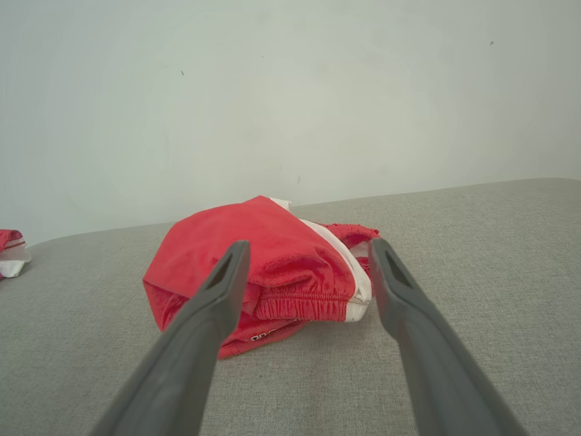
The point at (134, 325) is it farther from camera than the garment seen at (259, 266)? yes
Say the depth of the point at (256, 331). The camera is separated from the point at (256, 331) by 21.6 cm.
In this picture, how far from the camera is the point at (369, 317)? The point at (369, 317) has a depth from the camera of 23.5 cm.
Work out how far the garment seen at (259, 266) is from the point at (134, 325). Measured point to point, the garment seen at (259, 266) and the point at (134, 325) are 18.5 cm apart.
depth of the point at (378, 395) The point at (378, 395) appears at a camera distance of 18.1 cm.
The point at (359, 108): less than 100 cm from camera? yes
